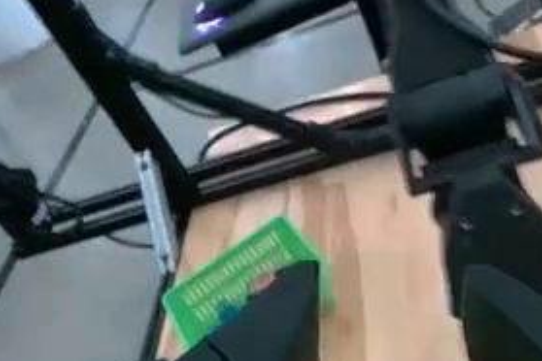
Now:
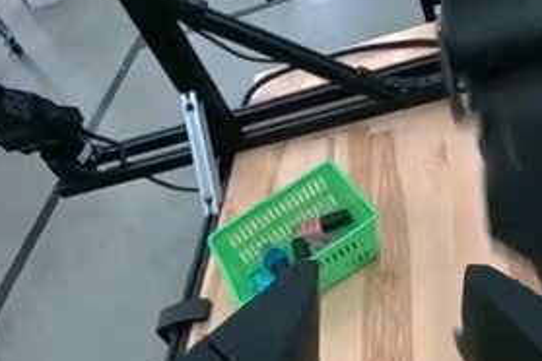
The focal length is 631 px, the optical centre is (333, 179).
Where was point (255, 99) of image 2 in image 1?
[209, 156]
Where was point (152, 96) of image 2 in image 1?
[114, 149]
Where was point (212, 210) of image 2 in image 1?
[169, 268]
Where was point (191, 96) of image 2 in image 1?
[145, 154]
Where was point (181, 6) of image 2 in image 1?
[133, 69]
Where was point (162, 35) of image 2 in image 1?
[115, 97]
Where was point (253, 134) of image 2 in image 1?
[208, 190]
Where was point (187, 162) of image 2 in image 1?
[144, 219]
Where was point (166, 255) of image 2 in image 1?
[129, 311]
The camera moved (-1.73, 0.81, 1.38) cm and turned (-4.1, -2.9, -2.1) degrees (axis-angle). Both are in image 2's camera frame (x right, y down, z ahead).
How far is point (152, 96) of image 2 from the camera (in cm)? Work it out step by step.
Same point in image 1: (114, 149)
Lens distortion: small
Without the rotation = (114, 149) rotated by (4.1, 2.9, 2.1) degrees = (150, 97)
Parallax in x = 150 - 152 = -2 px, too small to triangulate
Depth: about 293.8 cm
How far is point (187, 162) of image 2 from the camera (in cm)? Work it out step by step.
Same point in image 1: (144, 219)
Lens distortion: small
Without the rotation = (144, 219) rotated by (4.1, 2.9, 2.1) degrees = (178, 167)
Parallax in x = 178 - 187 = -9 px, too small to triangulate
Depth: about 86.1 cm
